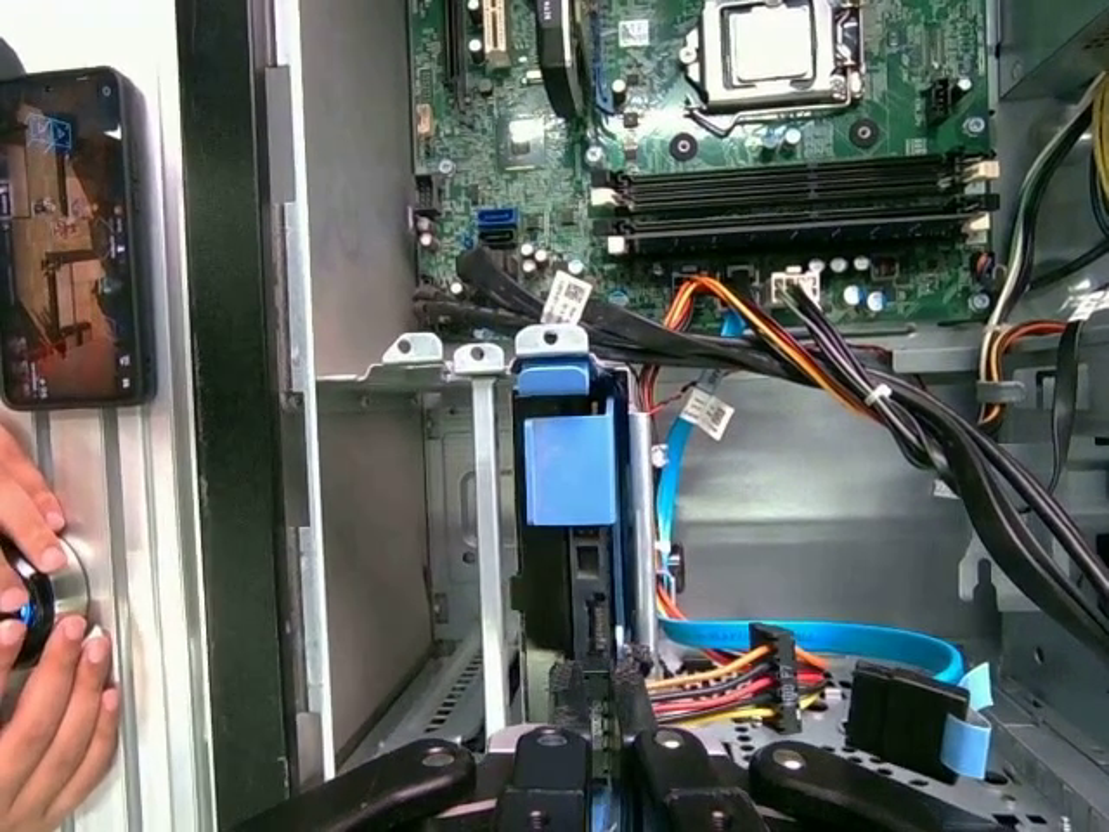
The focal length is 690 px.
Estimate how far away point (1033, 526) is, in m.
0.226
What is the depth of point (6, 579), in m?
0.323
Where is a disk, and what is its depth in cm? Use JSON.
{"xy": [564, 468], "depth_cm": 16.4}
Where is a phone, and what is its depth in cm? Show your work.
Pixel: (70, 234)
Endpoints: (59, 72), (78, 404)
Apparent size = sqrt((78 - 59)^2 + (404 - 72)^2) = 333 px
True size ≈ 16.4 cm
Depth = focal length * true size / apparent size = 690 * 16.4 / 333 = 34.0 cm
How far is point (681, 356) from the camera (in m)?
0.242
